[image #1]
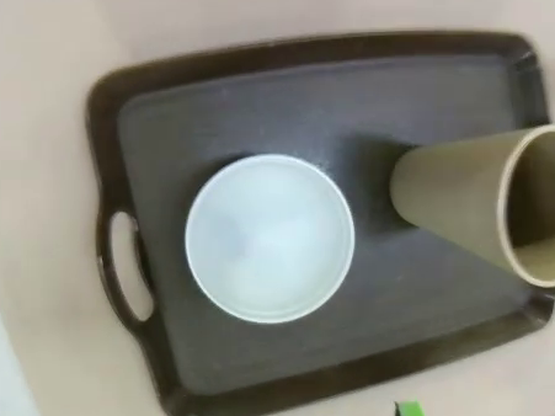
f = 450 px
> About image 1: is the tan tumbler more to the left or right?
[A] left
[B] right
B
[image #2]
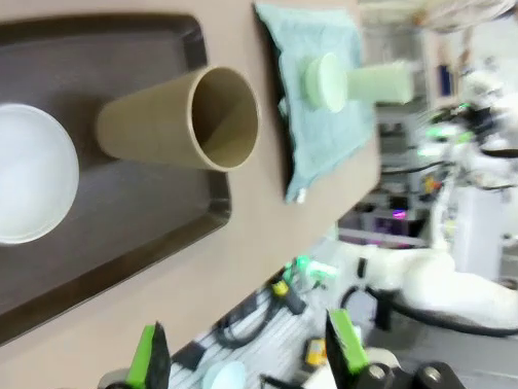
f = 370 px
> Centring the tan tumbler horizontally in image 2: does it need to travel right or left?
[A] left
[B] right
B
